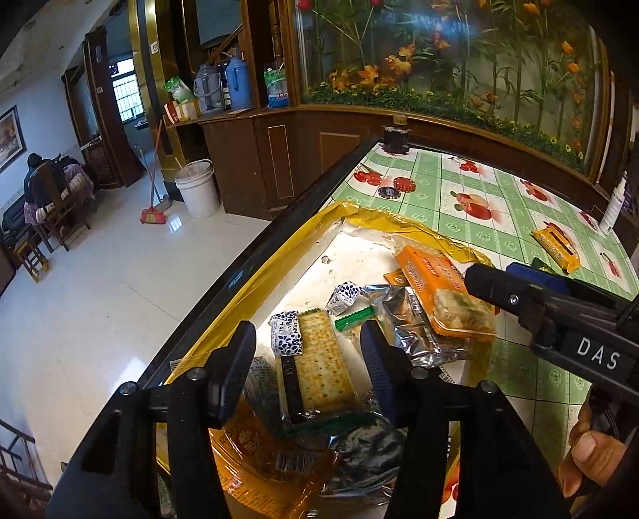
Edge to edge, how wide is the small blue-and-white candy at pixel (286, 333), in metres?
0.021m
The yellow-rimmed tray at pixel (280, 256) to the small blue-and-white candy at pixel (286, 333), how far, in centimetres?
7.3cm
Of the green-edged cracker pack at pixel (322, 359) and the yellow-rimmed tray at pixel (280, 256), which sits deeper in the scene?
the yellow-rimmed tray
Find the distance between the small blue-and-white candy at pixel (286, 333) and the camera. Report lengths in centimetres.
16.0cm
